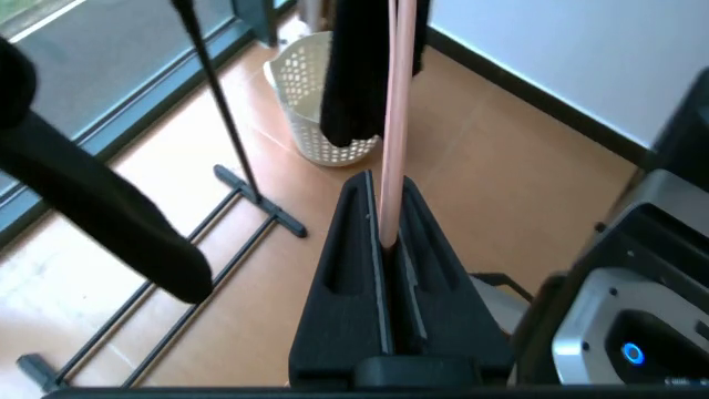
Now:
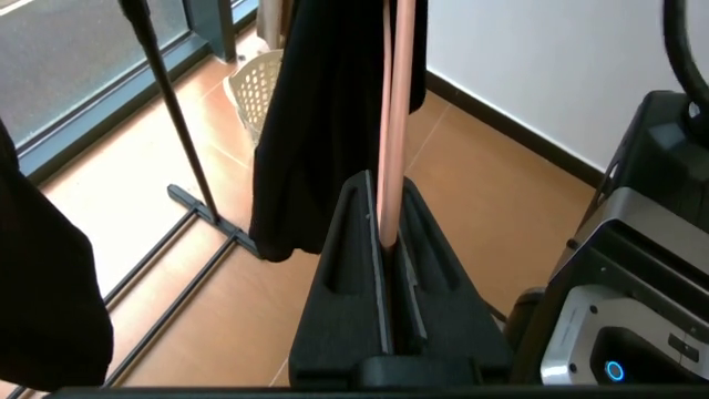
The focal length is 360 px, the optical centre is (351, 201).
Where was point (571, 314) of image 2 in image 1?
[588, 295]
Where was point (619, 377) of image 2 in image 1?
[637, 359]
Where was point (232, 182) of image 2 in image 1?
[272, 162]
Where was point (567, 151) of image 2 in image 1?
[620, 134]
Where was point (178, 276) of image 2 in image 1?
[223, 251]
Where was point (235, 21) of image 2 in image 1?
[277, 6]
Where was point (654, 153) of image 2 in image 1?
[702, 134]
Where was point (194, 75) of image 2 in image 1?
[238, 61]
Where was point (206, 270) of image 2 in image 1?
[248, 246]
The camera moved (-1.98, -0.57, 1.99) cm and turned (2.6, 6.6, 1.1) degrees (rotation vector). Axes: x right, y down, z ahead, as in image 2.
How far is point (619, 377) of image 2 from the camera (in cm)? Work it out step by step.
In image 1: (637, 359)
Lens distortion: small
With the camera's turn undone = (637, 359) rotated by (-2.6, -6.6, -1.1) degrees = (582, 360)
Disparity in x = 582 - 619 = -37 px
Pixels from centre = 582 - 351 = 231 px
Depth = (focal length × move right - pixels from centre × move ahead) / disparity = (360 × (-1.98) - 231 × 1.99) / (-37) = (-712.8 - 459.69) / (-37) = -1172.49 / (-37) = 31.7 cm
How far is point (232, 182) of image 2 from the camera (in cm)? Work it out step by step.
In image 1: (272, 162)
Lens distortion: small
With the camera's turn undone = (272, 162) rotated by (-2.6, -6.6, -1.1) degrees = (227, 179)
Disparity in x = 227 - 232 = -5 px, too small to triangulate
Depth by eye ≈ 126.2 cm
